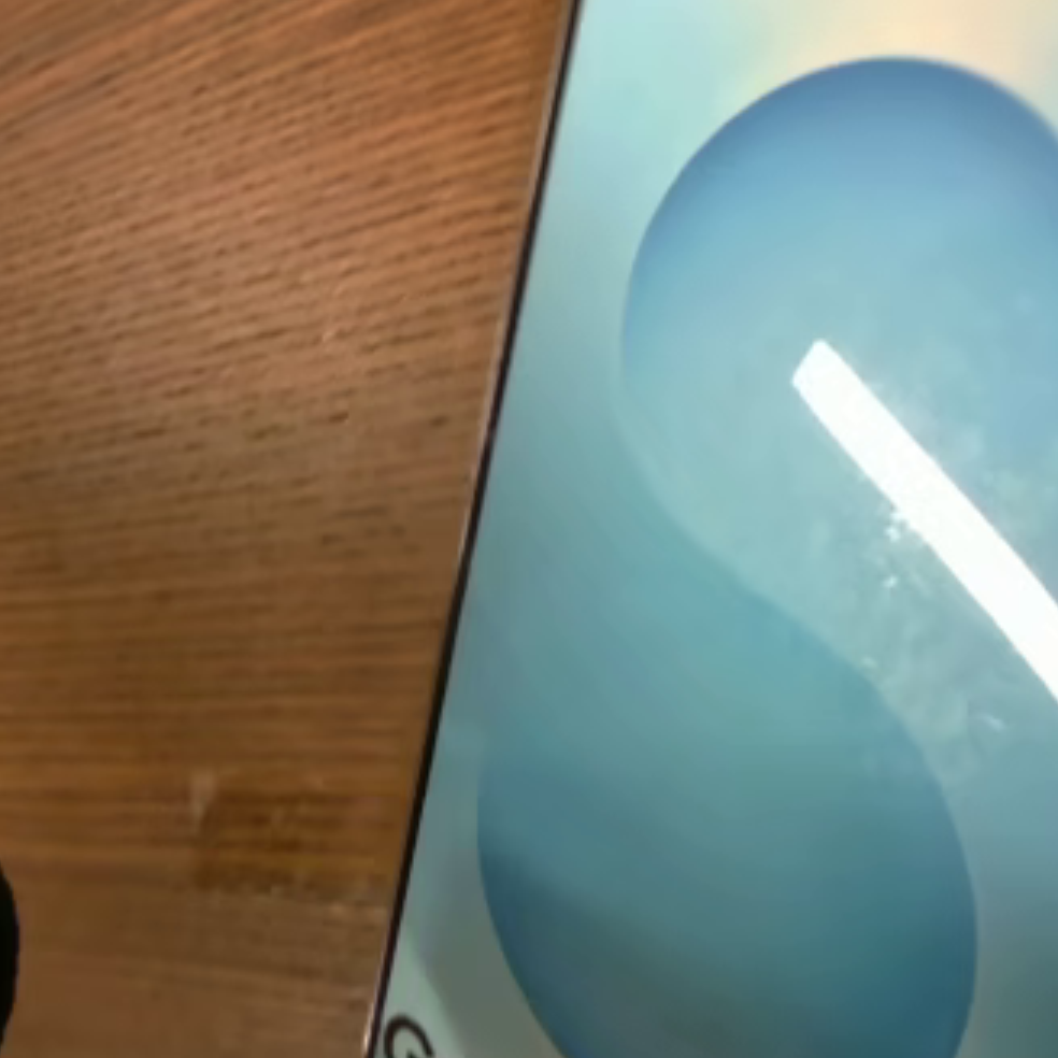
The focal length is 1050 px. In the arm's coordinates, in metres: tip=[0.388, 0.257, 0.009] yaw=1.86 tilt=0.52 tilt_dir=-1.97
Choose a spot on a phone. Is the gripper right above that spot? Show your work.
Phone: pixel (853, 553)
Spot straight below the gripper: (605, 843)
Error right in the image ≈ 0.027 m
Error up in the image ≈ 0.035 m
Image right, in the arm's axes = (cos(yaw), sin(yaw)) = (cos(1.86), sin(1.86)) = (-0.285, 0.958)
Image up, in the arm's axes = (-sin(yaw), cos(yaw)) = (-0.958, -0.285)
Move = error right × image right + error up × image up = 0.027 × (-0.285, 0.958) + 0.035 × (-0.958, -0.285) = (-0.041, 0.016) m
New position = tip + move = (0.388, 0.257) + (-0.041, 0.016) = (0.347, 0.273) m
Length of the move = √((-0.041)² + 0.016²) = 0.044 m
Lined up (within 0.02 m)? 0.044 ≥ 0.02, so no
